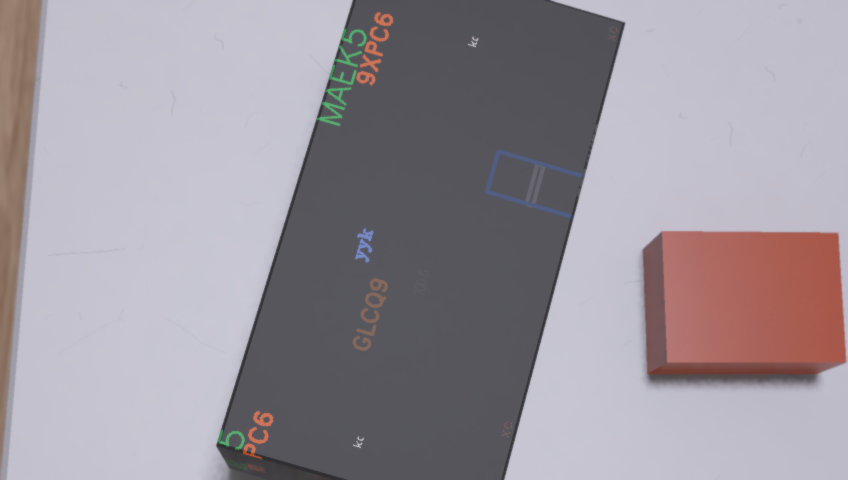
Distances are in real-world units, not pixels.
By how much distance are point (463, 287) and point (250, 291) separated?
0.308 feet

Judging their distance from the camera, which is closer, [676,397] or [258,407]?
[258,407]

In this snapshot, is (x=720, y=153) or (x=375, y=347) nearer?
(x=375, y=347)

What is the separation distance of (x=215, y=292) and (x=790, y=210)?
164mm

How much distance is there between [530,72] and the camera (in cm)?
37.7

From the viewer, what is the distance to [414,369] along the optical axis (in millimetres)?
360

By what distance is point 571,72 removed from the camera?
37.8 cm

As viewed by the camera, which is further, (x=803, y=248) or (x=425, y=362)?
(x=803, y=248)

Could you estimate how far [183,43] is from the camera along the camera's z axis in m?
0.453

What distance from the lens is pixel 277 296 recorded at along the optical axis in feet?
1.185

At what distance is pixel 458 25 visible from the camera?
0.378 metres

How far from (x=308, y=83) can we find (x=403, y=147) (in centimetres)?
9.0

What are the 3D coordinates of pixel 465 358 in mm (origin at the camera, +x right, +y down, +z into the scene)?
(9, 27, 362)

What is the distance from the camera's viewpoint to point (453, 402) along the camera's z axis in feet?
1.180

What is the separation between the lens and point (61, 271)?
437 millimetres

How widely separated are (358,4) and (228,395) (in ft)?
0.389

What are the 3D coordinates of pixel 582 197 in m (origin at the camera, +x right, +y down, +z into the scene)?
(0.045, -0.012, 0.453)
